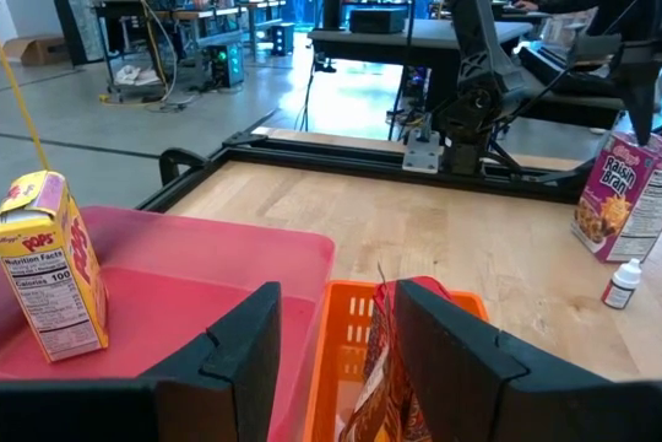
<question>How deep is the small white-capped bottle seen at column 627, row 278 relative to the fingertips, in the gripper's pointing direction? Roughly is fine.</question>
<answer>21 cm.</answer>
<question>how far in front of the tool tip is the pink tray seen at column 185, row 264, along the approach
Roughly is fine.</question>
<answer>26 cm.</answer>
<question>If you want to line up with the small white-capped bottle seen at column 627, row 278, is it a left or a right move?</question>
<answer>Right.</answer>
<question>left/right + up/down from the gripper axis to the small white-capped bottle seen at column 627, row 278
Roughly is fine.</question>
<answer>Right 27 cm, down 10 cm.</answer>
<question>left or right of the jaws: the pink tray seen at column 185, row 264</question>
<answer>Left.</answer>
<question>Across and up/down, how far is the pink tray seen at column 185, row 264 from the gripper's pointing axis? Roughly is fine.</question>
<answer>Left 12 cm, down 12 cm.</answer>
